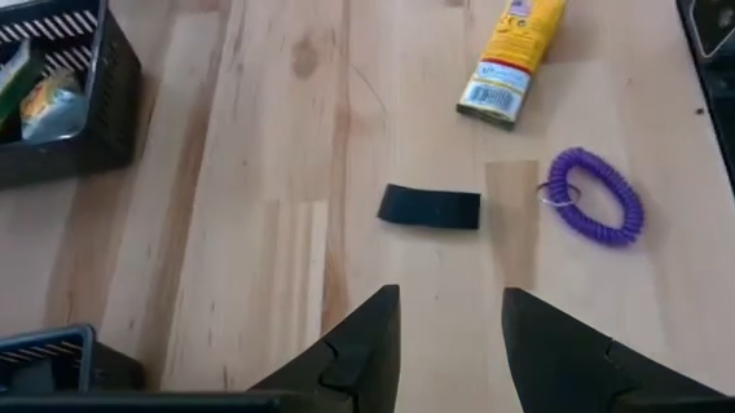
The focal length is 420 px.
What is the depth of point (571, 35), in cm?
27.5
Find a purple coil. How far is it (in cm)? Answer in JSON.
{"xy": [576, 157], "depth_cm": 23.5}
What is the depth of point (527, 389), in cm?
8.8
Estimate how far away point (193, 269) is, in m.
0.247
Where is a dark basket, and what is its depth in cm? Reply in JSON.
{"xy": [73, 27], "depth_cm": 27.7}
